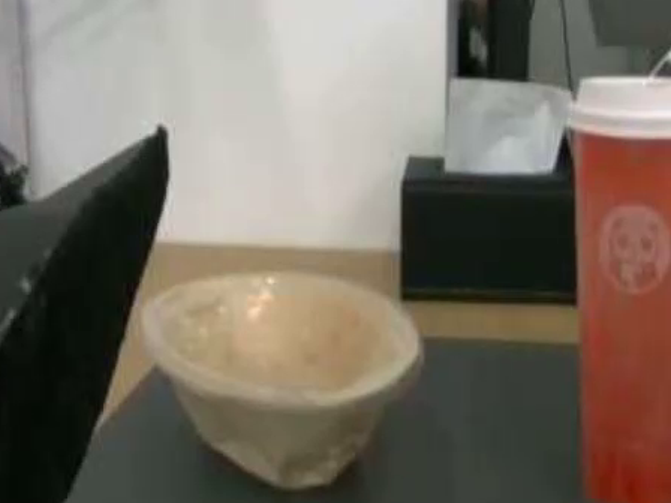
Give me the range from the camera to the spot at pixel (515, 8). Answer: 94.3 cm
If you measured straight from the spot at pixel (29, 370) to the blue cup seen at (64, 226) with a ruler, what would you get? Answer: not found
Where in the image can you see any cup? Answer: (644, 298)
